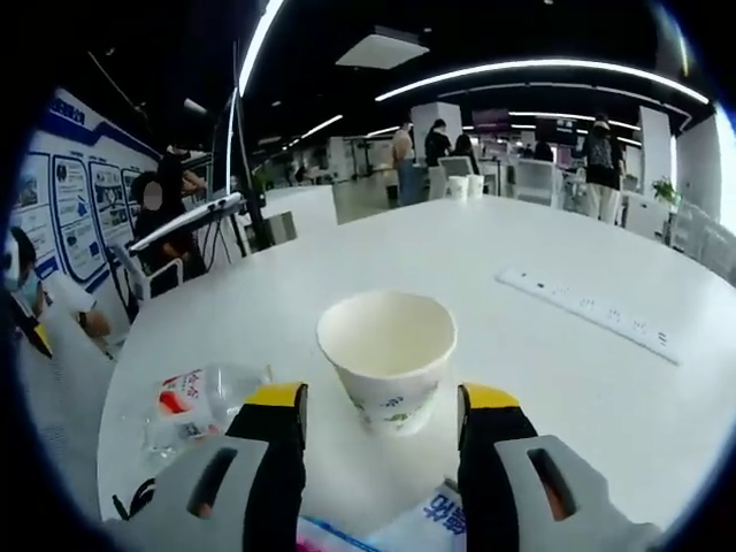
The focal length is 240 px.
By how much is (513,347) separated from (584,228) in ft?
1.784

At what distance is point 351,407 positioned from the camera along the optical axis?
0.165 m

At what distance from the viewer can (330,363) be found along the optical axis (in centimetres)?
20.8

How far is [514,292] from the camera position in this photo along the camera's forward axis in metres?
0.271

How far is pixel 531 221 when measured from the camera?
0.529m

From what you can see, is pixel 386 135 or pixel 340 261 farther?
pixel 386 135

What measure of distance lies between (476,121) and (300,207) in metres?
2.671

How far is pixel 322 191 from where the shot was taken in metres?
1.860

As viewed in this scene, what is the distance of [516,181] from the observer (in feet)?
7.171

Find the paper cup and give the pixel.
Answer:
(386,359)

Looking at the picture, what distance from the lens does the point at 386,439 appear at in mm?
138

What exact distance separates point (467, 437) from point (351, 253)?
1.296 feet

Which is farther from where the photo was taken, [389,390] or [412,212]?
[412,212]

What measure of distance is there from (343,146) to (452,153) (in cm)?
318.2

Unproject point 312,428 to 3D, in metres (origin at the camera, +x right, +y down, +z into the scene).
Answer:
(-0.049, 0.108, 0.149)

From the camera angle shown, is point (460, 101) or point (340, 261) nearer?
point (340, 261)

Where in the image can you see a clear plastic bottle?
[205, 398]

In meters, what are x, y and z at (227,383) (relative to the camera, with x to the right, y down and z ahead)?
(-0.103, 0.070, 0.130)

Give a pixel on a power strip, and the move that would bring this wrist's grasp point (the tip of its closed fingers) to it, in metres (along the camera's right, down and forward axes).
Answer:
(587, 314), offset (0.231, -0.016, 0.078)

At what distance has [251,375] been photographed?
144 mm

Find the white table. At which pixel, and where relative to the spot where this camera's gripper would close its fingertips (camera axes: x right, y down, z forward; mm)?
[552, 391], offset (126, 33, 14)
